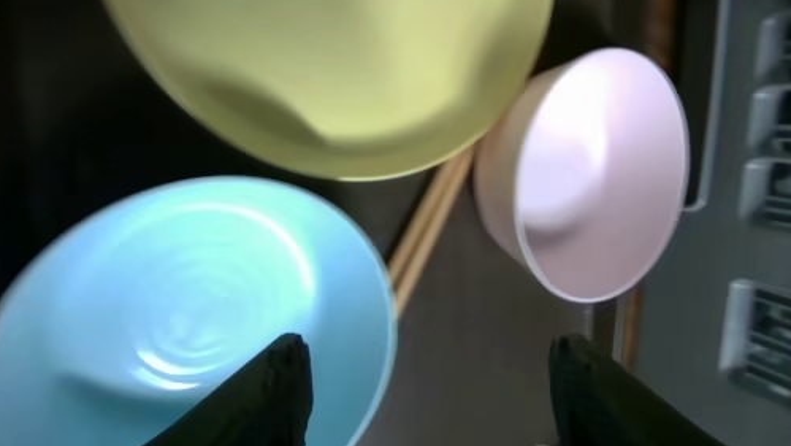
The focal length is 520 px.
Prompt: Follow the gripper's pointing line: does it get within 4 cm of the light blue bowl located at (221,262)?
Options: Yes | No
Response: No

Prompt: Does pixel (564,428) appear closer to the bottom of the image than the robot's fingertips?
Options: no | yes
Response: yes

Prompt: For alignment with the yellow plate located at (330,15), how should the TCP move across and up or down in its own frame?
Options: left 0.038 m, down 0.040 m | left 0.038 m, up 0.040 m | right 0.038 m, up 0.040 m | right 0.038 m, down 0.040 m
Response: left 0.038 m, up 0.040 m

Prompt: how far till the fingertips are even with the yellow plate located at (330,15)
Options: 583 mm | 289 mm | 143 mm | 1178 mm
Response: 143 mm

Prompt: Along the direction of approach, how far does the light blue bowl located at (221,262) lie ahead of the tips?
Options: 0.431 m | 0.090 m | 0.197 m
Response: 0.090 m

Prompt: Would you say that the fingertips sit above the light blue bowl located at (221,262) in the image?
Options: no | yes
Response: no

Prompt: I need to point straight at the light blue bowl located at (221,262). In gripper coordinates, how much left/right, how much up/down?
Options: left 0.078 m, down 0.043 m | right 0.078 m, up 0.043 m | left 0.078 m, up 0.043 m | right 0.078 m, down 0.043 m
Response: left 0.078 m, down 0.043 m

